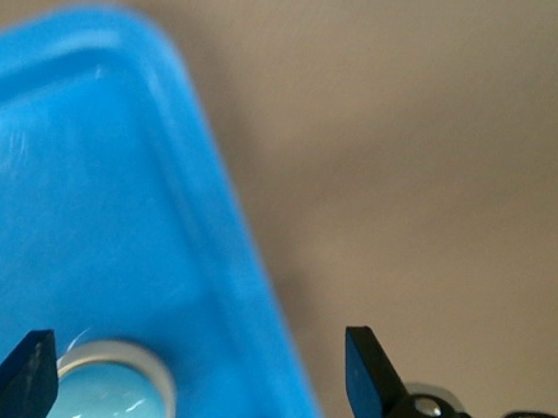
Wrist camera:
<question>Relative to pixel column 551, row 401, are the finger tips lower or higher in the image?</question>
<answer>In the image, the finger tips appear higher than pixel column 551, row 401.</answer>
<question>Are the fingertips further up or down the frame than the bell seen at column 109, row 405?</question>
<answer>The fingertips are further up in the frame.</answer>
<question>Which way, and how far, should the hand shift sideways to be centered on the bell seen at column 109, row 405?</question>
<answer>Estimate: 43 millimetres to the left.</answer>
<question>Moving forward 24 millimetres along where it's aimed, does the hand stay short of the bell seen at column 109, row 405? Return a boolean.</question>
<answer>True</answer>
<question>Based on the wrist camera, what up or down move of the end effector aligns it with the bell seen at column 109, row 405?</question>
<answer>A correction of 55 millimetres down.</answer>
